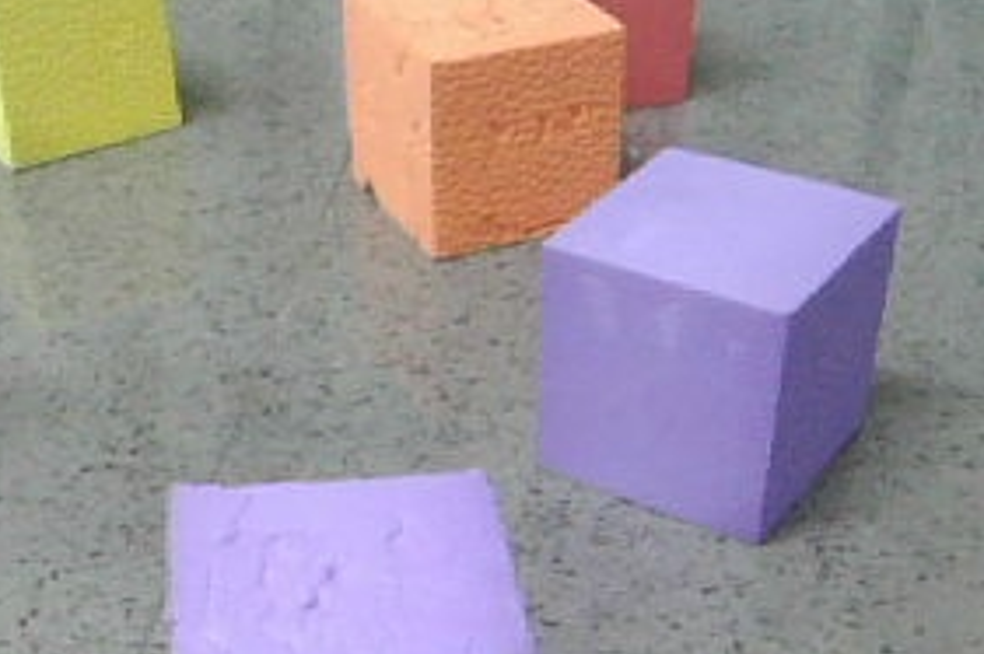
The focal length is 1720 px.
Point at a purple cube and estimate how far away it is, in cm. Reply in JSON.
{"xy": [716, 292], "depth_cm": 36.0}
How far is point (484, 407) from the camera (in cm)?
43.7
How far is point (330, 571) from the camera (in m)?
0.29
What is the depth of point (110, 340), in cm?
46.4
